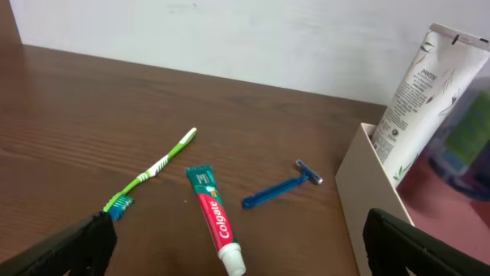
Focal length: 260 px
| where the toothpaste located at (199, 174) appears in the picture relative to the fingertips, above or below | above |
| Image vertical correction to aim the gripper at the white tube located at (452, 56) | up |
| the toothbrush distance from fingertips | 221 mm |
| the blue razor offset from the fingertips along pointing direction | 185 mm |
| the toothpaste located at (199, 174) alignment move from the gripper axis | left by 41 mm; down by 118 mm |
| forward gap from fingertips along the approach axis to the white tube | 165 mm |
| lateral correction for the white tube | right |
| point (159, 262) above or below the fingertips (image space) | below |
